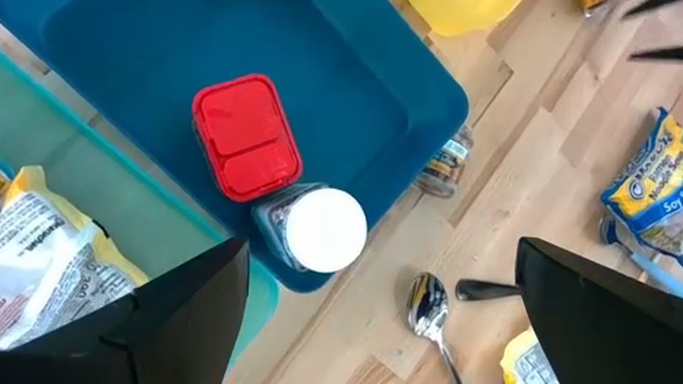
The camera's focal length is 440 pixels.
the surface at (x=451, y=61) camera depth = 39.1 centimeters
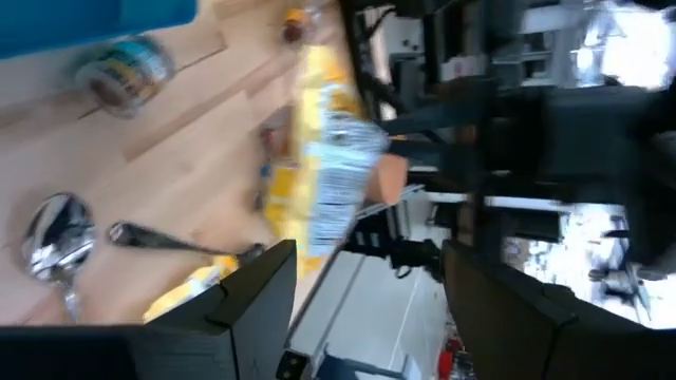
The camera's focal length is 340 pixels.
the surface at (x=284, y=24) camera depth = 42.6 centimeters
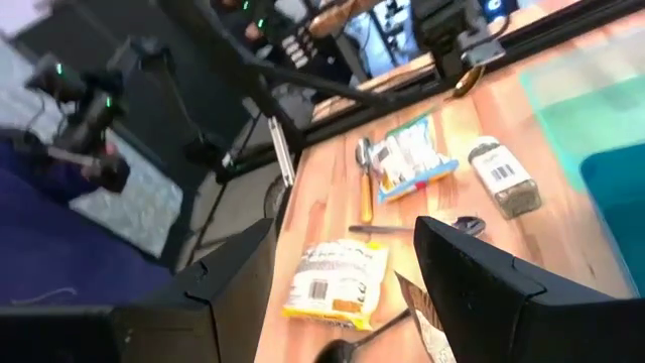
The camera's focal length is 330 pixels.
the surface at (x=610, y=57) camera depth = 45.9 centimeters
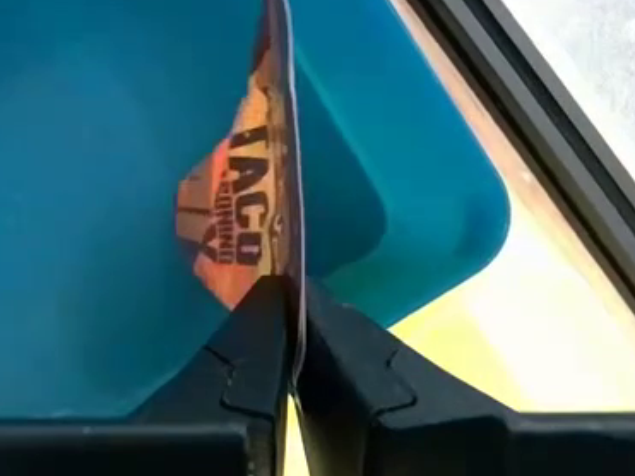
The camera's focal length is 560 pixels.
the surface at (x=182, y=101) camera depth = 20.8 centimeters
